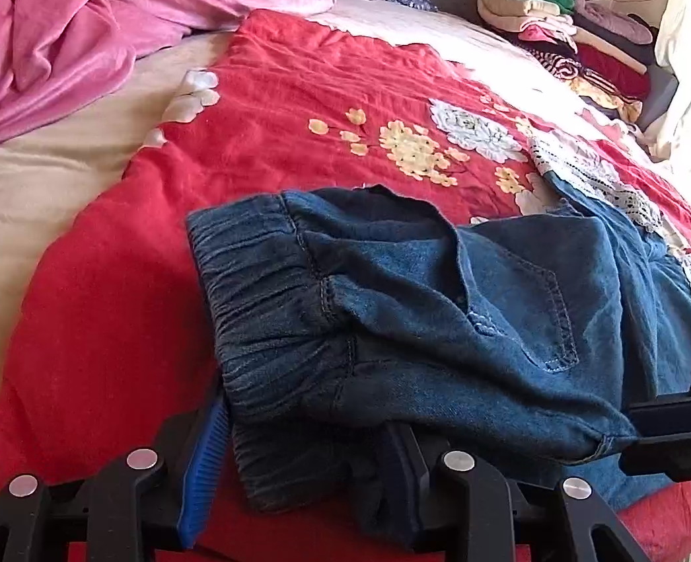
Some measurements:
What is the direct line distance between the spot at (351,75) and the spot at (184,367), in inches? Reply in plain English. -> distance from the spot at (351,75) to the spot at (184,367) is roughly 18.2 in
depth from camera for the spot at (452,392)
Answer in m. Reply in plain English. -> From the viewpoint of this photo, the spot at (452,392) is 0.103 m away.
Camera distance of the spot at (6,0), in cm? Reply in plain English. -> The spot at (6,0) has a depth from the camera of 24.1 cm.
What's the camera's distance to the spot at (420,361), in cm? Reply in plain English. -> The z-distance from the camera to the spot at (420,361) is 10.8 cm.
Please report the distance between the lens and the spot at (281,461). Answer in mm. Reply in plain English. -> The estimated depth of the spot at (281,461) from the camera is 114 mm.
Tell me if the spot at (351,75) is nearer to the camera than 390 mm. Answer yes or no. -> no
